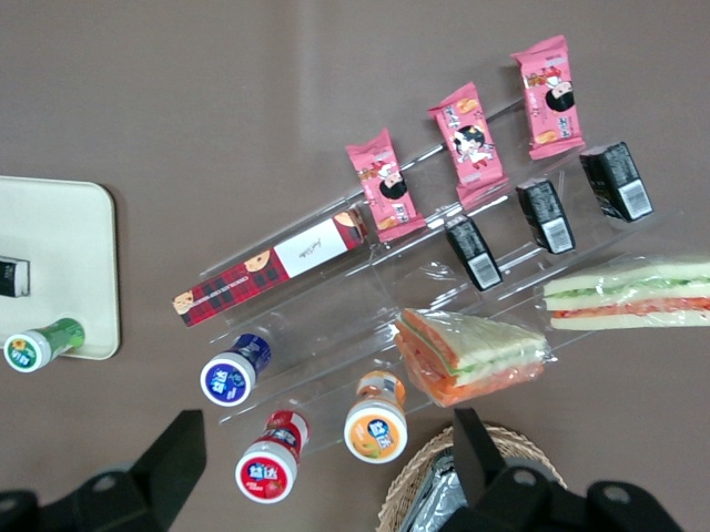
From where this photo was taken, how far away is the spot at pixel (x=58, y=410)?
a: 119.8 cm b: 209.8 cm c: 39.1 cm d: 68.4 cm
d
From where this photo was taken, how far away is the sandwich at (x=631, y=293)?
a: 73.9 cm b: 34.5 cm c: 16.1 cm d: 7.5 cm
b
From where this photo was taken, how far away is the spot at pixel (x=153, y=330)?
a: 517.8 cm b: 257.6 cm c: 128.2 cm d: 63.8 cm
d
